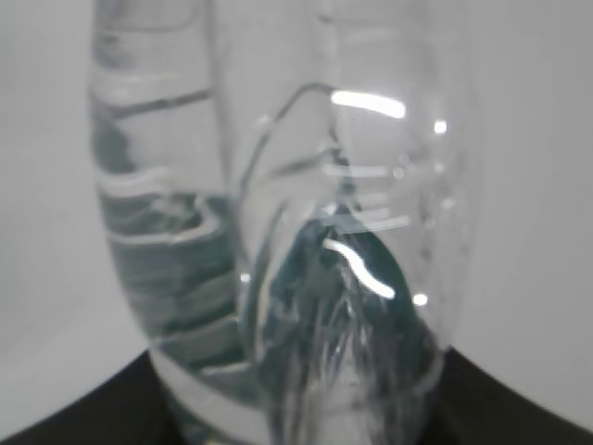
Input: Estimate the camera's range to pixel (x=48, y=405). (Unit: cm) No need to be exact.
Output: 26cm.
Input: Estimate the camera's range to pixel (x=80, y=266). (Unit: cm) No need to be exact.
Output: 28cm.
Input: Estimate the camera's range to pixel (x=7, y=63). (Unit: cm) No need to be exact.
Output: 23cm.
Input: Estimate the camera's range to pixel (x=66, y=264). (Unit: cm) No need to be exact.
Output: 27cm.
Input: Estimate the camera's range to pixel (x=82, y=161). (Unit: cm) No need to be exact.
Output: 28cm.
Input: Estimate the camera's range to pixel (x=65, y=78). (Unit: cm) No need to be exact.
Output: 27cm.
